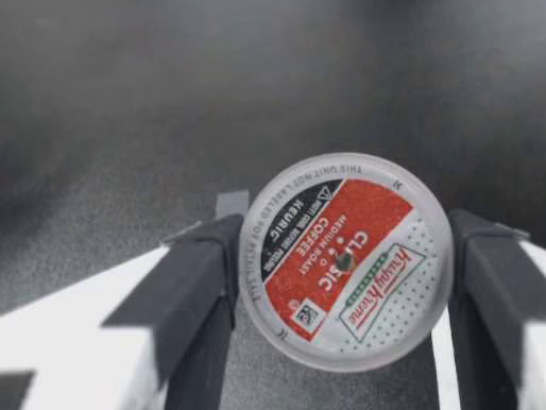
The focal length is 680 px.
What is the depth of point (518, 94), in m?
0.389
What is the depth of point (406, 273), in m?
0.116
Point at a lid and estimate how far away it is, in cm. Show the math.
Location: (345, 257)
Endpoints: (346, 154), (346, 371)
Apparent size = 371 - 154 = 217 px
Actual size ≈ 3.8 cm
Depth = focal length * actual size / apparent size = 680 * 3.8 / 217 = 11.9 cm
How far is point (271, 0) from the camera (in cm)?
47.0
